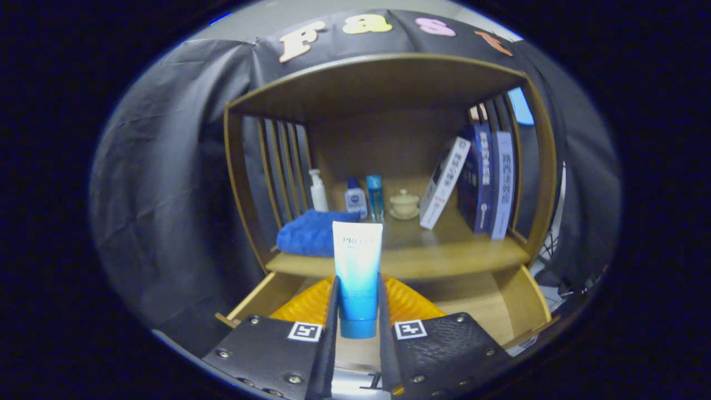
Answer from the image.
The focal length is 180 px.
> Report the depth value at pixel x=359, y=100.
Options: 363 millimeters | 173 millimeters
363 millimeters
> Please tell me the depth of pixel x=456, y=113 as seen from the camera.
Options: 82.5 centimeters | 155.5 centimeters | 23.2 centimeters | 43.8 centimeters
43.8 centimeters
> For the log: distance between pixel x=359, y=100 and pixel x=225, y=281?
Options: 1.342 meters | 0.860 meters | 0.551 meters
0.860 meters
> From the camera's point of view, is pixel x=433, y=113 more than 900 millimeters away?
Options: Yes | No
No
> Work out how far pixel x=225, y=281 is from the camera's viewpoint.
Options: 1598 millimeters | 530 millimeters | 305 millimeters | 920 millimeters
530 millimeters
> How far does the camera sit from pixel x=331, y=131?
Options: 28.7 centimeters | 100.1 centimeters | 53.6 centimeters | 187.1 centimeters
53.6 centimeters
